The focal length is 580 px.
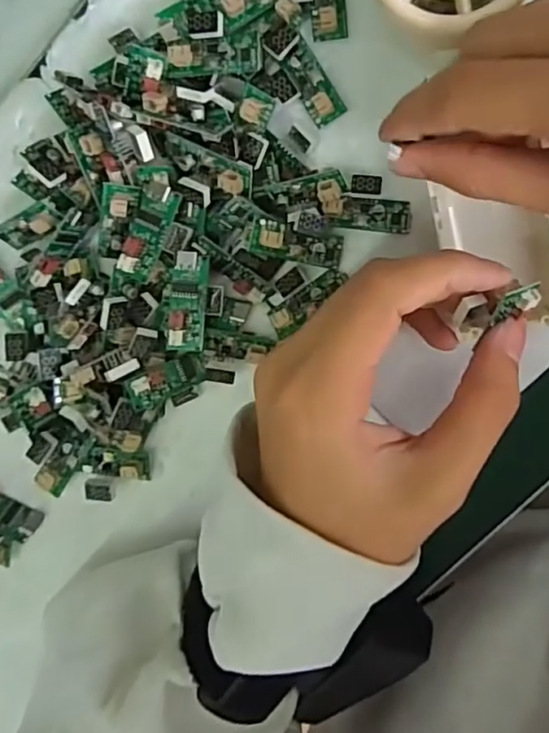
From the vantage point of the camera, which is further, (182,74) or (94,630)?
(94,630)

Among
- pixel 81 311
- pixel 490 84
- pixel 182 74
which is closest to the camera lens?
pixel 490 84

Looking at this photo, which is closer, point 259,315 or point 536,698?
point 259,315

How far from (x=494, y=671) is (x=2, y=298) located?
0.941 feet

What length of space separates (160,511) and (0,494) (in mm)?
79

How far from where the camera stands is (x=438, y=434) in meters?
0.20

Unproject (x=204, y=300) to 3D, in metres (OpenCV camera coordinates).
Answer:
(-0.027, -0.030, 0.243)

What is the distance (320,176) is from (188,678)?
0.618ft

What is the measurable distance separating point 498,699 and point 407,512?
152 mm

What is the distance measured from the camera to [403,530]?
0.656 feet

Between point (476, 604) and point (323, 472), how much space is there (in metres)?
0.18

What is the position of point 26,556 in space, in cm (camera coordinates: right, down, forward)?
(-11.3, 8.2, 31.9)

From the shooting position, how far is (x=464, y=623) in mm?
321

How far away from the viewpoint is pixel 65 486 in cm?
29.7

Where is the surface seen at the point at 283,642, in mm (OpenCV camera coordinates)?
(6, 83, 208)

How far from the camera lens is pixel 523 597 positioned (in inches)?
12.58

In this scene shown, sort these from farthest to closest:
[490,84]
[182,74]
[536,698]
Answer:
[536,698] > [182,74] > [490,84]

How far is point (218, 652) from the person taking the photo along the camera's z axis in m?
0.22

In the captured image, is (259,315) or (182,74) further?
(259,315)

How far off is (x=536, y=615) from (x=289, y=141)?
0.26m

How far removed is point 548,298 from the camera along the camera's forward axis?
22.2 centimetres

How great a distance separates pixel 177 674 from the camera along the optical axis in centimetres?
24.0

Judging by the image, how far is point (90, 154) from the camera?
23.4 cm
